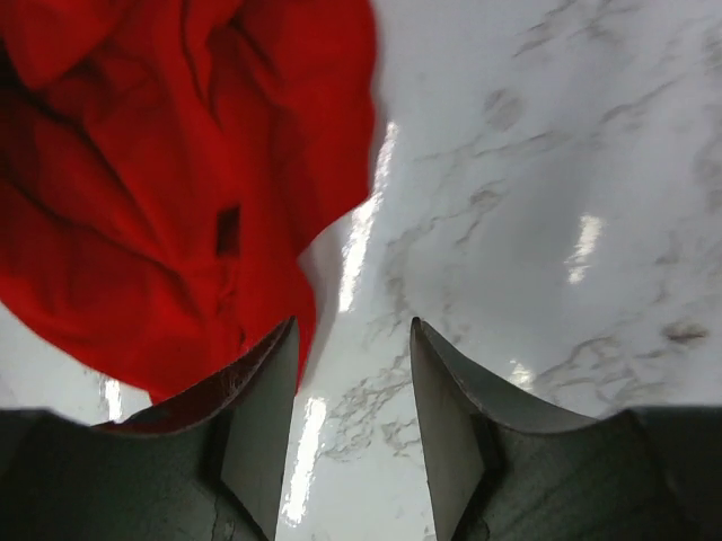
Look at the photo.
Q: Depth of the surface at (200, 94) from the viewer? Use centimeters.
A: 15.5 centimeters
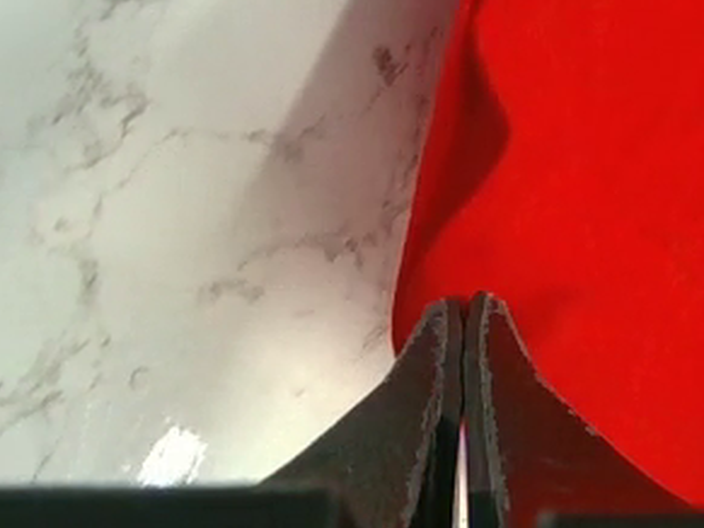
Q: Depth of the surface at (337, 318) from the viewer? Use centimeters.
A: 23.8 centimeters
